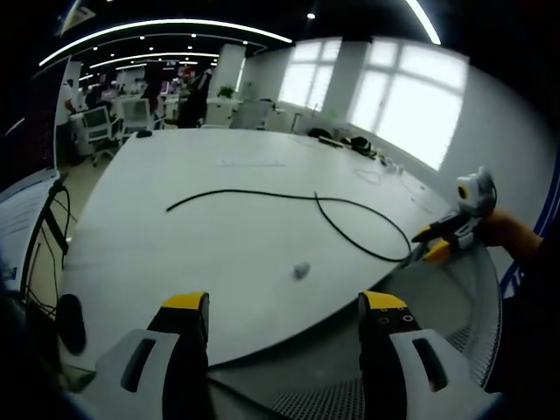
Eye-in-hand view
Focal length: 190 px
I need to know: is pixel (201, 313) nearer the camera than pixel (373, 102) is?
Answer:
yes
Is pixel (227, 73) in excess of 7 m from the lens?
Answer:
no
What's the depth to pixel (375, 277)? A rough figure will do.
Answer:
0.4 m
